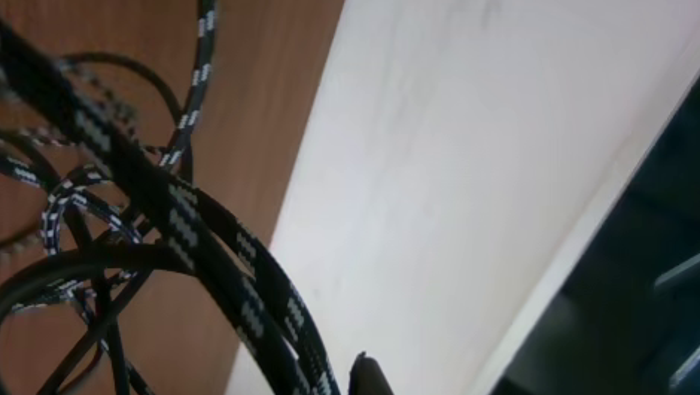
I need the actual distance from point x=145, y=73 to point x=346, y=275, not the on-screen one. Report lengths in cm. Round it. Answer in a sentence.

The distance is about 41 cm.

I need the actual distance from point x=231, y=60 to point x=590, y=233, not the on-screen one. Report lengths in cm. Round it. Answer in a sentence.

The distance is about 43 cm.

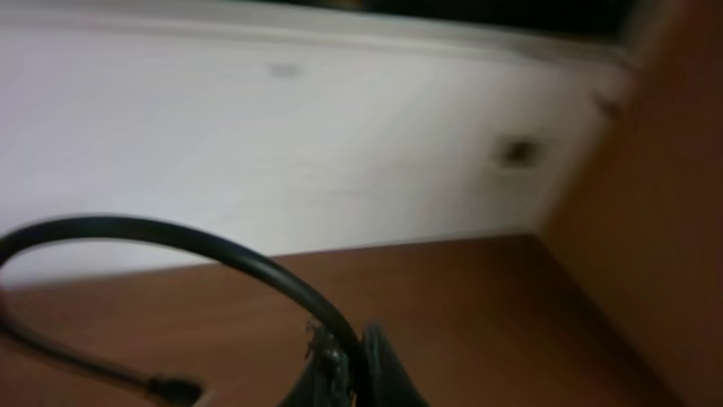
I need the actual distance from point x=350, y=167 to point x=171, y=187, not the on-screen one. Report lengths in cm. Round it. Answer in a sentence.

The distance is about 26 cm.

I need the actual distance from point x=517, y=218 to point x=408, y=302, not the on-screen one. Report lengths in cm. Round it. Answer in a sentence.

The distance is about 33 cm.

